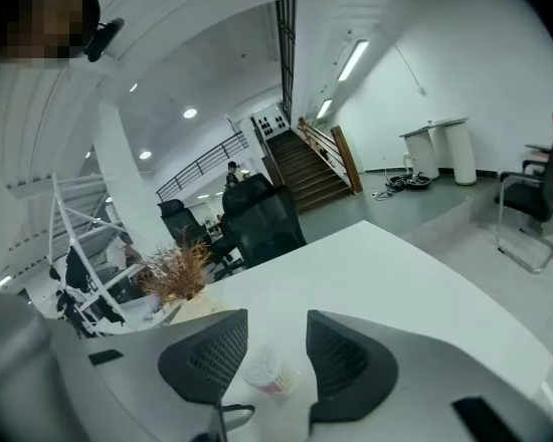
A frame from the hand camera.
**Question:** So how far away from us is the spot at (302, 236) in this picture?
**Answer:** 93.5 centimeters

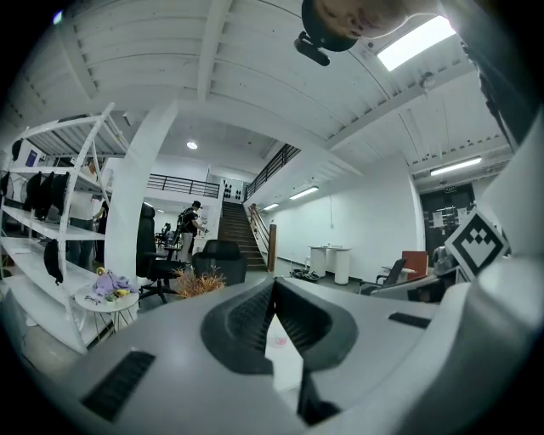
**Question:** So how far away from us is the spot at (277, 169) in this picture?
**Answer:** 374.0 centimeters

